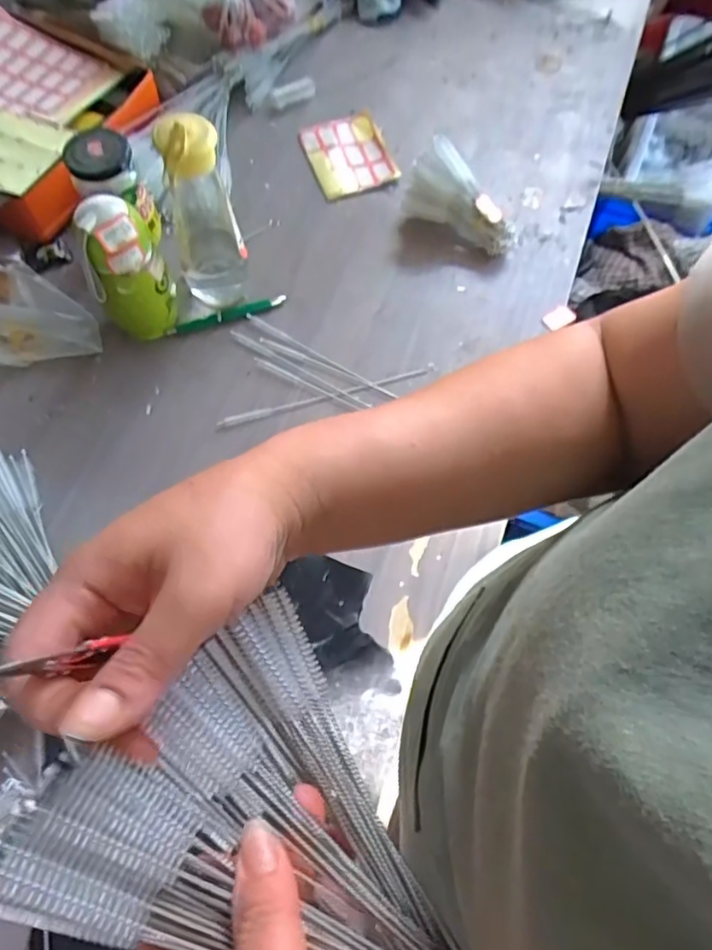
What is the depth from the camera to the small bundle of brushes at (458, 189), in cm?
70.4
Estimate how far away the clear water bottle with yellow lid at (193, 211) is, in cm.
59.7
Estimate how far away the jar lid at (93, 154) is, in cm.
60.7
